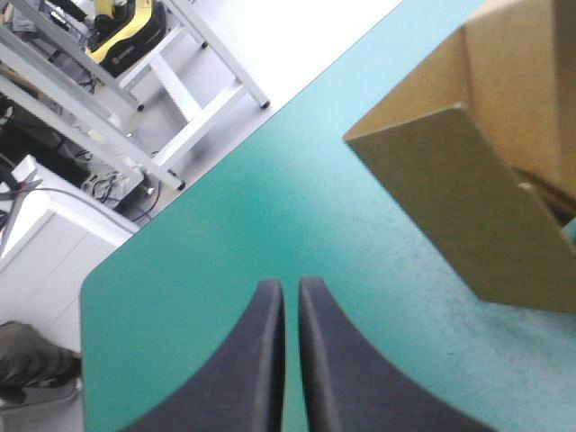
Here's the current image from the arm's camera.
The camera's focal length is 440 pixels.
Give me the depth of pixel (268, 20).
2.49 meters.

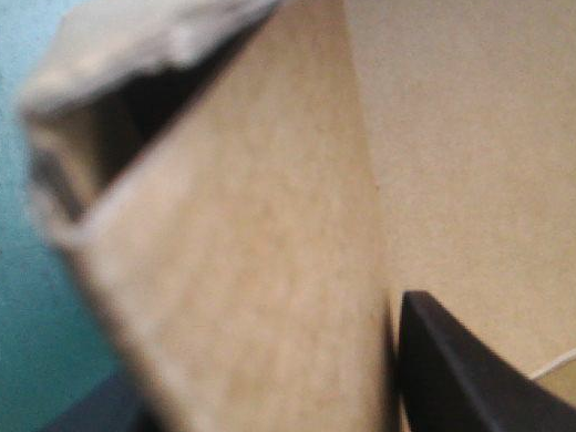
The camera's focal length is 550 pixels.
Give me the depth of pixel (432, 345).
0.09 meters.

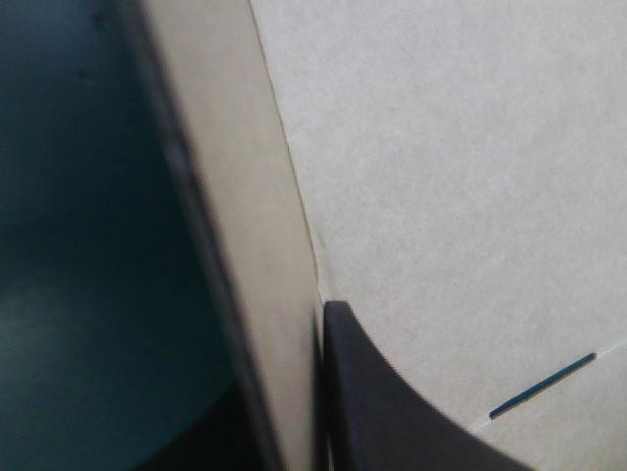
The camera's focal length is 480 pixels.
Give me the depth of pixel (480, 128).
0.18 meters.

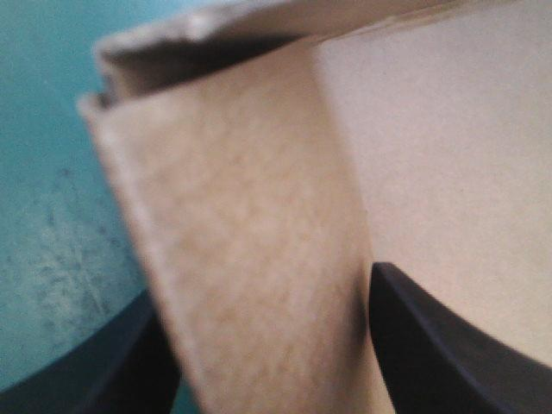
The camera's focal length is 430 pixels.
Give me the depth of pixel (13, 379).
0.20 meters.

